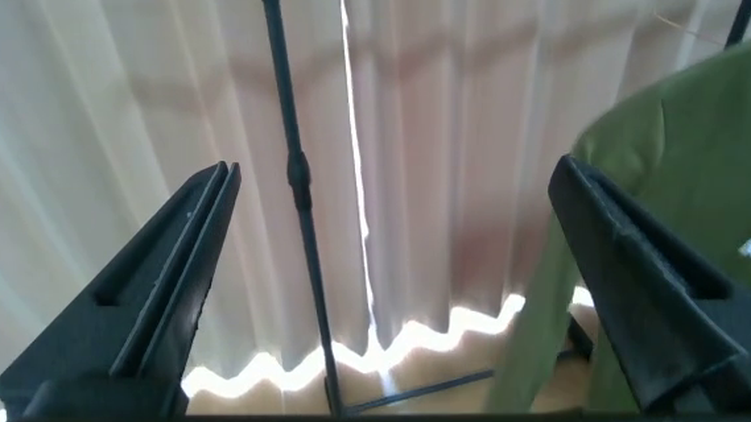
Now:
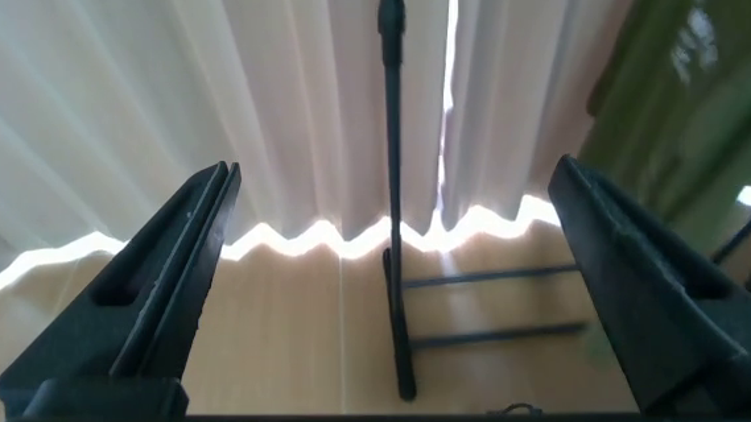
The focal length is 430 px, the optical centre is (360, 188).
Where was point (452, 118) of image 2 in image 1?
[370, 242]
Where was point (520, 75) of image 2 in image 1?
[423, 202]
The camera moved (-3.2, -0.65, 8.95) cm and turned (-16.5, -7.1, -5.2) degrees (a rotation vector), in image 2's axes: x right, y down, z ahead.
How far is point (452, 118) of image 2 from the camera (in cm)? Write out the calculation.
In image 1: (370, 242)
Lens distortion: small
Without the rotation = (370, 242) rotated by (16.5, 7.1, 5.2) degrees = (425, 120)
Parallax in x = 425 - 452 = -27 px
Pixels from centre = 425 - 360 = 65 px
Depth = (focal length * move right - pixels from centre * move ahead) / parallax = (430 * (-3.2) - 65 * 8.95) / (-27) = (-1376 - 581.75) / (-27) = -1957.75 / (-27) = 72.5 cm
